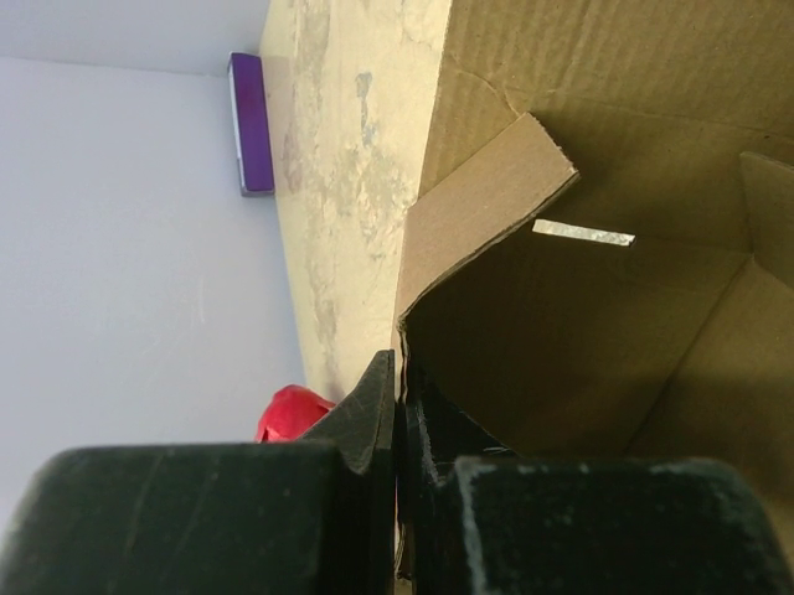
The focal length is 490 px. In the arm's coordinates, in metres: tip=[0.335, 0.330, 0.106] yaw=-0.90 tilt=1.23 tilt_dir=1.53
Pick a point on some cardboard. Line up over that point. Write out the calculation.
Cardboard: at (649, 347)
Going straight down, the gripper lands at: (464, 354)
Offset right in the image ≈ 0.019 m
Offset up in the image ≈ -0.001 m
Image right, in the arm's axes = (cos(yaw), sin(yaw)) = (cos(-0.90), sin(-0.90)) = (0.622, -0.783)
Image up, in the arm's axes = (-sin(yaw), cos(yaw)) = (0.783, 0.622)
Move = offset right × image right + offset up × image up = 0.019 × (0.622, -0.783) + (-0.001) × (0.783, 0.622) = (0.011, -0.015) m
New position = tip + move = (0.335, 0.330) + (0.011, -0.015) = (0.346, 0.315) m
Distance to move = √(0.011² + (-0.015)²) = 0.019 m
Already lined up (within 0.02 m)? 0.019 < 0.02, so yes
